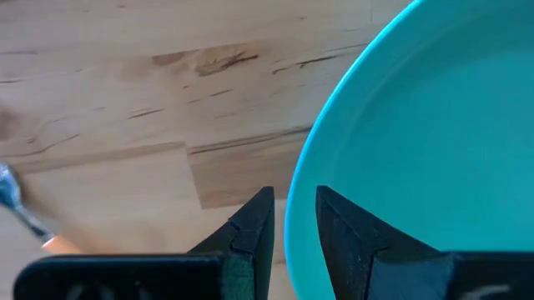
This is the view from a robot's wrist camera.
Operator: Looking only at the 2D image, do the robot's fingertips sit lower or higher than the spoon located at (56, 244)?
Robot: higher
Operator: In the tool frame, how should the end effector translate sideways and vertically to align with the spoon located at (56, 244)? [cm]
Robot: left: 14 cm / down: 5 cm
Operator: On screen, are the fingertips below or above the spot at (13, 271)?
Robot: above
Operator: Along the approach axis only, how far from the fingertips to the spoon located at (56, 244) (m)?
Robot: about 0.04 m
